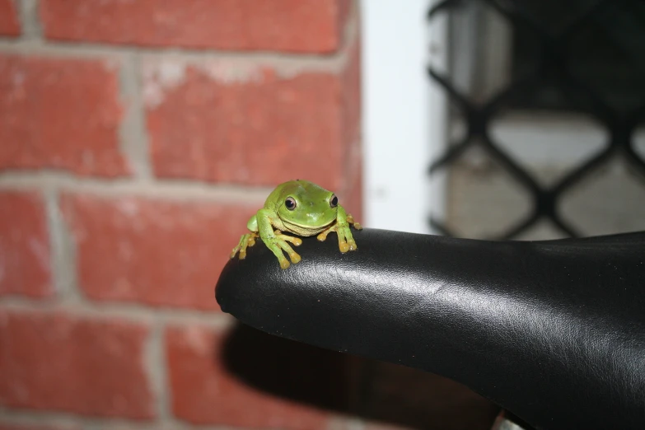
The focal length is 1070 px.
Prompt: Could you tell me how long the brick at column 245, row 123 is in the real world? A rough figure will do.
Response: 0.15 m

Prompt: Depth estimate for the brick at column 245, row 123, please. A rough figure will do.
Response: 0.79 m

